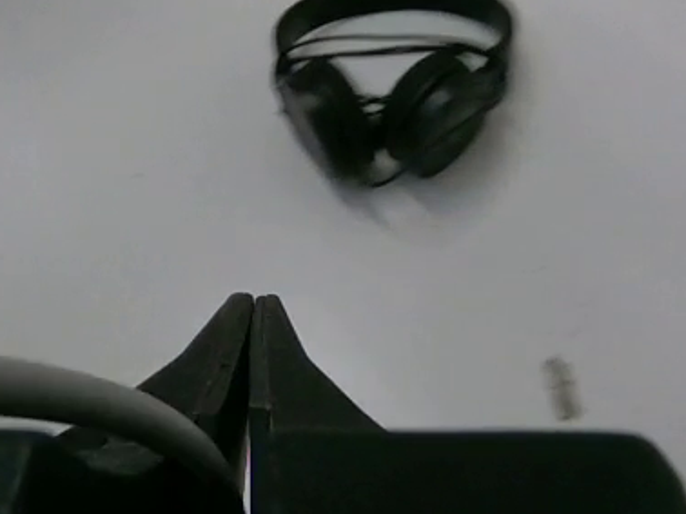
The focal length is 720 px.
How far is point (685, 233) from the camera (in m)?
0.36
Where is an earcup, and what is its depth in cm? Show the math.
Position in the image: (323, 108)
Edge pixels: (300, 68), (362, 176)
Span in pixels = √((362 - 300)² + (176 - 68)²) = 125 px
Physical span ≈ 7.0 cm
Distance = focal length × physical span / span in pixels = 720 × 7.0 / 125 = 40.3 cm
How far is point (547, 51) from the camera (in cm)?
45.0
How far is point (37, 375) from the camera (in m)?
0.06
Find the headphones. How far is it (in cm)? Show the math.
Position in the image: (429, 120)
Edge pixels: (274, 82), (505, 82)
Span in pixels = 505 - 274 = 231 px
Physical span ≈ 12.8 cm
Distance = focal length × physical span / span in pixels = 720 × 12.8 / 231 = 39.9 cm
